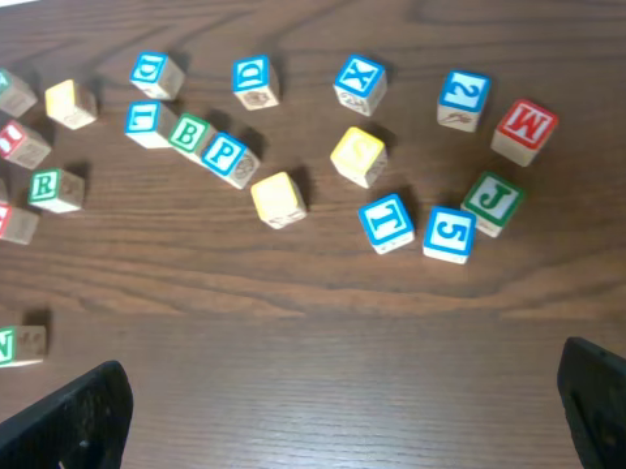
Hauling the pale-yellow-topped wooden cube at 359,155 over to the pale yellow cube at 69,99, which side of the pale-yellow-topped wooden cube at 359,155 is the trailing side, left or right? -> right
In a coordinate system for this image where y increases upward, would the pale-yellow-topped wooden cube at 359,155 get a lower y value than the blue-framed cube at 363,77? -> yes
Sweeping the pale yellow cube at 69,99 farther from the blue-framed cube at 363,77: fingers go on which side of the pale yellow cube at 69,99, left or right, in the camera view? -> right
